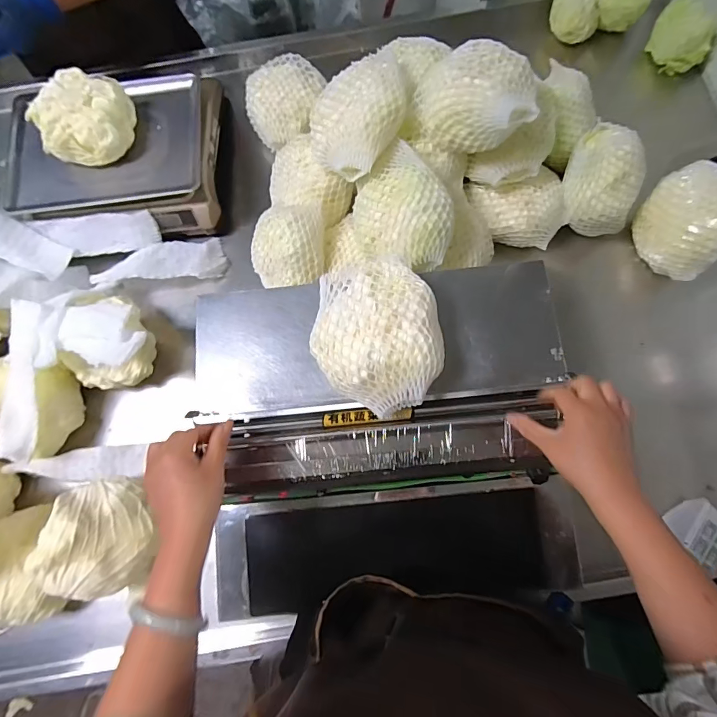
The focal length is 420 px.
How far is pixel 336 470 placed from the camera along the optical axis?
525 mm

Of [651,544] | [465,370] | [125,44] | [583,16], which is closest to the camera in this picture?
[651,544]

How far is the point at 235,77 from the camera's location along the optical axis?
867 mm

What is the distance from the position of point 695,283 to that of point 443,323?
1.978 feet

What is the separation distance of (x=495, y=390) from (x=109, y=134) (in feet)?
2.327

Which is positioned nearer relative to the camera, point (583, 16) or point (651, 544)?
point (651, 544)

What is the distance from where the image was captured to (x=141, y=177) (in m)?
0.760

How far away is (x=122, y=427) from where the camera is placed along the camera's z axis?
2.488 ft

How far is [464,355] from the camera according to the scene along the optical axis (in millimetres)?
547

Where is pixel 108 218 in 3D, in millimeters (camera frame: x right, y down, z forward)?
(-433, -244, 748)

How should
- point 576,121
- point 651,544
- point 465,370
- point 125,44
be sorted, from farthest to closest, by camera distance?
point 125,44, point 576,121, point 465,370, point 651,544

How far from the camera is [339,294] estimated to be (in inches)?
20.11

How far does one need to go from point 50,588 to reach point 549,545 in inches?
26.12

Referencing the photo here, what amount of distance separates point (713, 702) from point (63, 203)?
1.022 meters

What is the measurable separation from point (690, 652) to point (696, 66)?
3.234ft

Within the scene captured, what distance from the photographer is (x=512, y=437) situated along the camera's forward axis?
51.1cm

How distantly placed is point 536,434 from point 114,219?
754 mm

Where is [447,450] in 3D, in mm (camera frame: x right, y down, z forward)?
(114, 115, 518)

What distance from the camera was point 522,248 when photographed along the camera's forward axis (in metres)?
0.736

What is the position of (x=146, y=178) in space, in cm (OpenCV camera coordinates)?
(-37.5, -32.2, 76.4)

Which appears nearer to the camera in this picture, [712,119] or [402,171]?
[402,171]

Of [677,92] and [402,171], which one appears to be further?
[677,92]

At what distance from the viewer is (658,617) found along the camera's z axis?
345 mm
